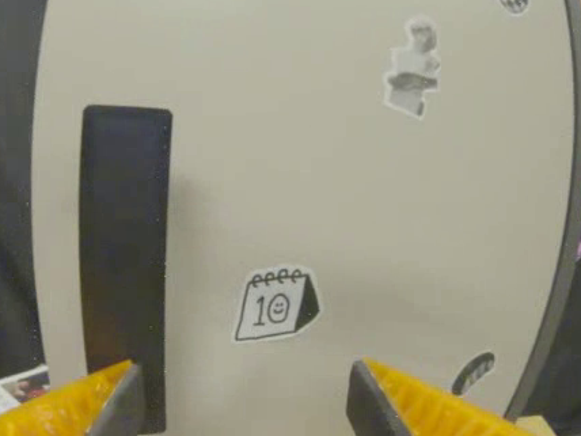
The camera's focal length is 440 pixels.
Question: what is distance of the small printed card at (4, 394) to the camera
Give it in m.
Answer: 0.550 metres

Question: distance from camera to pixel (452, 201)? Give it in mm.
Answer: 239 millimetres

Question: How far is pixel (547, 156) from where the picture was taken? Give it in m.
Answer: 0.273 metres

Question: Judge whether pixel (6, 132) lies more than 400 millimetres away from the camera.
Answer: yes

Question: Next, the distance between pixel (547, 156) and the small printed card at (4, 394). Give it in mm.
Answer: 782 millimetres

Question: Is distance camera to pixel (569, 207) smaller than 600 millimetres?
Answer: yes

